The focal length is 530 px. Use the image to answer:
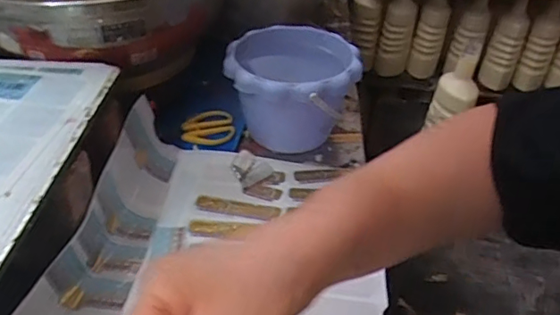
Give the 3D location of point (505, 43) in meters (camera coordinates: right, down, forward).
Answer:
(0.573, -0.290, 1.340)

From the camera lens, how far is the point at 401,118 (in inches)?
52.21

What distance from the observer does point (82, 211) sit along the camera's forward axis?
0.45 m

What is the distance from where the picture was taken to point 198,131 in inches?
25.75

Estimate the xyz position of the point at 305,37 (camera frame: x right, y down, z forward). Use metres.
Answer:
(0.034, -0.156, 0.683)

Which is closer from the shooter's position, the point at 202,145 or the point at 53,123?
the point at 53,123

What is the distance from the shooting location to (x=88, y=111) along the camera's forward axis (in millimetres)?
471

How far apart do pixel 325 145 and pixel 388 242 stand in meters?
0.34

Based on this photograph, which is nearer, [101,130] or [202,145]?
[101,130]

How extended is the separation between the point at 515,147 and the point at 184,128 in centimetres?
41.1

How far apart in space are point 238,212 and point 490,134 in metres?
0.29

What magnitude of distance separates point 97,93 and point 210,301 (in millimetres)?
303

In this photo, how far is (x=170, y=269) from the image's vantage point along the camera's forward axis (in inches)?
10.26

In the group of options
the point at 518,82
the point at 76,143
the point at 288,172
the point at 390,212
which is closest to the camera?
the point at 390,212

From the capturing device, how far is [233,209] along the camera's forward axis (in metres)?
0.57

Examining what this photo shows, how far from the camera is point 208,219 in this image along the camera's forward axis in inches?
21.84

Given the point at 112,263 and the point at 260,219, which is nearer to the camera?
the point at 112,263

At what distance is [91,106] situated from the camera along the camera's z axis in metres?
0.48

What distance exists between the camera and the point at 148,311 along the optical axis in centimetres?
25.2

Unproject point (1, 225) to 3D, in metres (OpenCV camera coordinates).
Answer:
(-0.196, 0.048, 0.368)

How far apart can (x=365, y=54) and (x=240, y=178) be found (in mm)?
868

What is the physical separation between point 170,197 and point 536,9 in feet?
3.58

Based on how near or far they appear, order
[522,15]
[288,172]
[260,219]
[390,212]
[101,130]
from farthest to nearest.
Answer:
[522,15] → [288,172] → [260,219] → [101,130] → [390,212]
